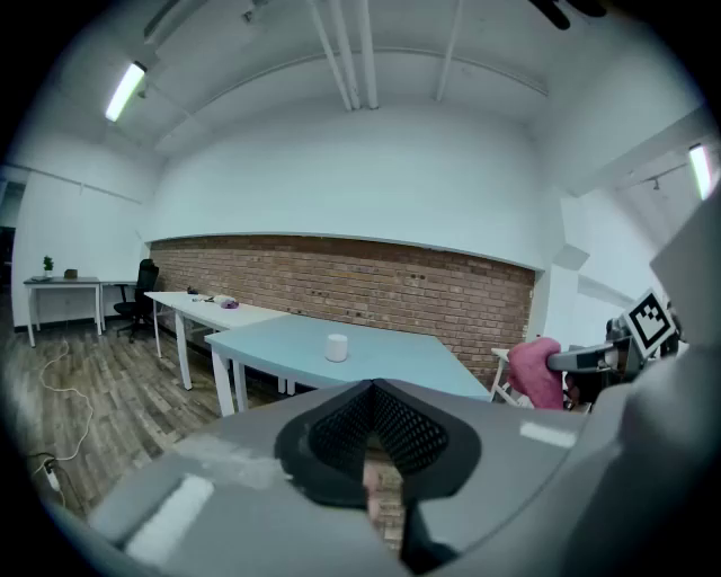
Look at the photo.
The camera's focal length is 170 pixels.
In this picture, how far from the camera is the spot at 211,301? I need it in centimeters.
120.4
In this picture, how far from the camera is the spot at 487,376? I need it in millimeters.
1153
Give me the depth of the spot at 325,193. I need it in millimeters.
1171
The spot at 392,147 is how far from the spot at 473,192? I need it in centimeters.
71.2
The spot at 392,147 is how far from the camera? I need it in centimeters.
108.0
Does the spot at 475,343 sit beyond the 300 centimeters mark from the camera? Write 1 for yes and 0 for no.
0
